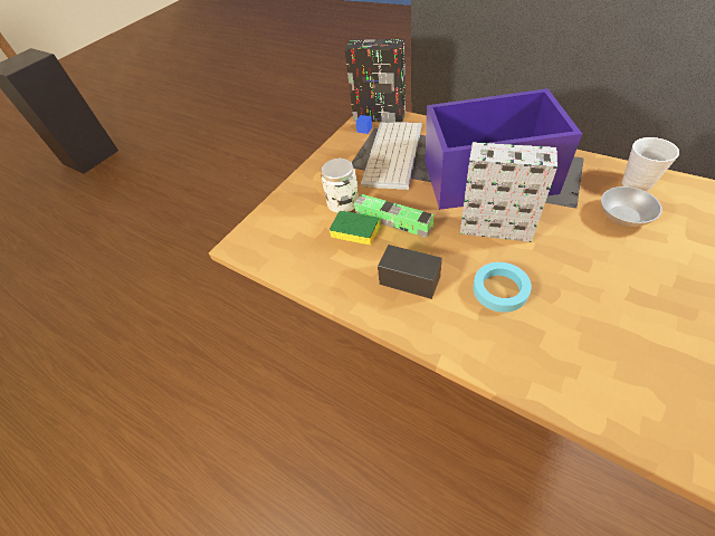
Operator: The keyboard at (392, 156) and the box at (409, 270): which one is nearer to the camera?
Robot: The box is nearer.
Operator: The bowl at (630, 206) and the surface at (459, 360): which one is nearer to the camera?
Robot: The surface at (459, 360) is nearer.
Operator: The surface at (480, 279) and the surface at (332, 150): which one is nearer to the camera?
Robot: The surface at (480, 279) is nearer.
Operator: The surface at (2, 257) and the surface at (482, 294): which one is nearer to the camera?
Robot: The surface at (482, 294) is nearer.
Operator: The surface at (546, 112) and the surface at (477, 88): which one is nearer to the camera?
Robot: The surface at (546, 112) is nearer.
